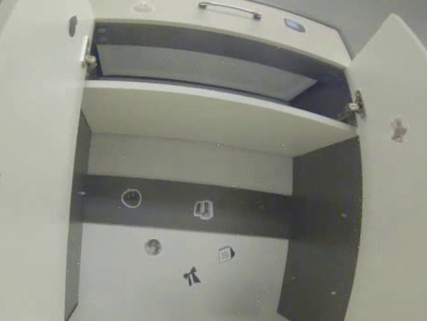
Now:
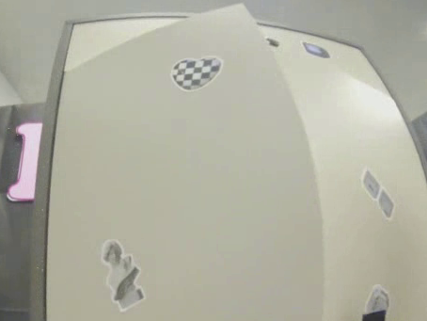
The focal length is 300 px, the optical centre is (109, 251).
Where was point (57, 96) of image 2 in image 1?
hidden
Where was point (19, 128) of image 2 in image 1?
hidden
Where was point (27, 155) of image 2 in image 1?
hidden
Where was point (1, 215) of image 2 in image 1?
out of view
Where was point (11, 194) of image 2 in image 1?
hidden
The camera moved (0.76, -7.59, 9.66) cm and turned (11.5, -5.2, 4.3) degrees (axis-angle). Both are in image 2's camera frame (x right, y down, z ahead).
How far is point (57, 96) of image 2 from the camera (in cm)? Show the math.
Same point in image 1: hidden, so can't triangulate
Estimated depth ~ 33.0 cm
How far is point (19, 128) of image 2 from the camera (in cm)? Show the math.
Same point in image 1: hidden, so can't triangulate
Estimated depth ~ 92.1 cm
